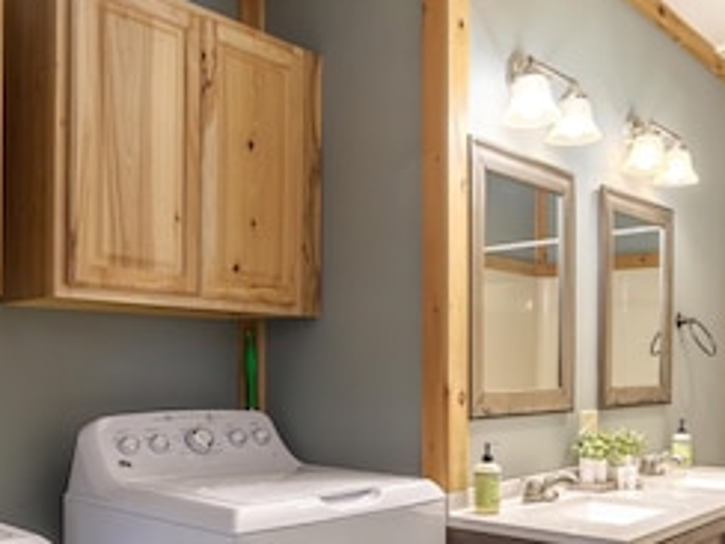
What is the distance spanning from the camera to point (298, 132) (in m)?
2.33

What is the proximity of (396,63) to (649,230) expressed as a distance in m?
1.35

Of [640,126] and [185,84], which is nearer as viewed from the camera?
[185,84]

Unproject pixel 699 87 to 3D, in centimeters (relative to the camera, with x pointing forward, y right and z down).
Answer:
(363, 139, -74)

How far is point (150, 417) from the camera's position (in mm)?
1999

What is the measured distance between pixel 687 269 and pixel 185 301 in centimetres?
224

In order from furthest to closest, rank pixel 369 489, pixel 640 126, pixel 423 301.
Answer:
1. pixel 640 126
2. pixel 423 301
3. pixel 369 489

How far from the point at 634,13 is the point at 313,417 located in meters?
1.91

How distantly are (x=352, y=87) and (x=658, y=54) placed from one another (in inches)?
59.1

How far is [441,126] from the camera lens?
2.14 metres

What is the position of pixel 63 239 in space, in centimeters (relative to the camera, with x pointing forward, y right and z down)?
(175, -64, -6)

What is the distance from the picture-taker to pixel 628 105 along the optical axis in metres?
3.07

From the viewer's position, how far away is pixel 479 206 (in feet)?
7.40

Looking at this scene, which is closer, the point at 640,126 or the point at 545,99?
the point at 545,99

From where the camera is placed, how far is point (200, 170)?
2044mm

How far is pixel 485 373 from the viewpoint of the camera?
226 cm

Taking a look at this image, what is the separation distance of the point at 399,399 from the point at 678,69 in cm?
207

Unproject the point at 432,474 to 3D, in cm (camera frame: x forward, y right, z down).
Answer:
(203, 17, 51)

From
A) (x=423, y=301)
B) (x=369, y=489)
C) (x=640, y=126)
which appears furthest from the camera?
(x=640, y=126)

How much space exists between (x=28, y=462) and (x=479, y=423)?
1.17m

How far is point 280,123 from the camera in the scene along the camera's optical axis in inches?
89.8

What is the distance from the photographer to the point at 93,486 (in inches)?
71.6
